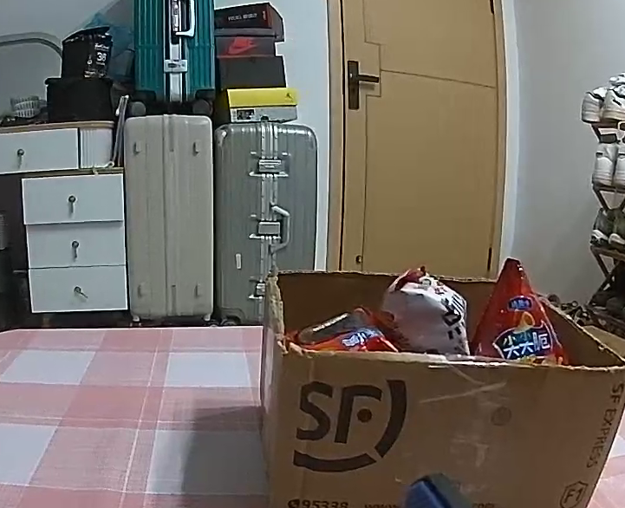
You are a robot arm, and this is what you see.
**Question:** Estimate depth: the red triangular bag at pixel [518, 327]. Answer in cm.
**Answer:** I'd estimate 34.6cm.

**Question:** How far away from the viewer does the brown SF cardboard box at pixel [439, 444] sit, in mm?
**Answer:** I'd estimate 290mm.

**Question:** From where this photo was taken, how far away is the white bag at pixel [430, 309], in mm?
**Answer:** I'd estimate 341mm.

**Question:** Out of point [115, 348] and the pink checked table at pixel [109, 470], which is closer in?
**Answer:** It's the pink checked table at pixel [109, 470].

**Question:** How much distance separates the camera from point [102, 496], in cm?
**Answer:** It's roughly 30.9cm from the lens.

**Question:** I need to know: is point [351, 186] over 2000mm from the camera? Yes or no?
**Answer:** Yes

